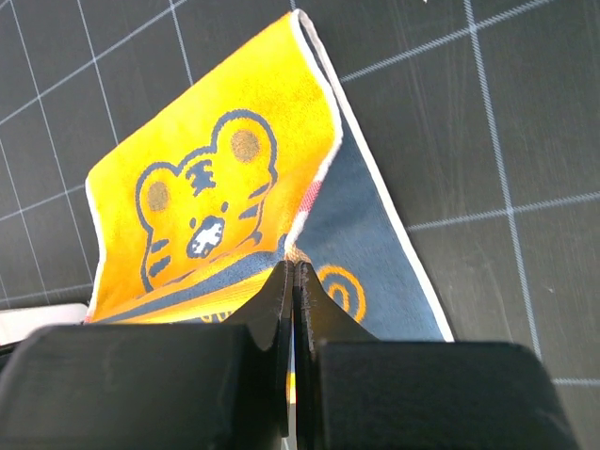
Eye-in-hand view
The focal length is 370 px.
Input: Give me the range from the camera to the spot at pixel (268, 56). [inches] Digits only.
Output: 10.3
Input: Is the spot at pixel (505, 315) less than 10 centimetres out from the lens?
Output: no
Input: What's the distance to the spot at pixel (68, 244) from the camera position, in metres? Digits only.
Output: 0.428
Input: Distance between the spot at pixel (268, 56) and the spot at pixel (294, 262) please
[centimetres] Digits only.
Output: 18.2
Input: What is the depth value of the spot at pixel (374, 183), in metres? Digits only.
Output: 0.252
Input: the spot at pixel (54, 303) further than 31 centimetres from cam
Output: yes
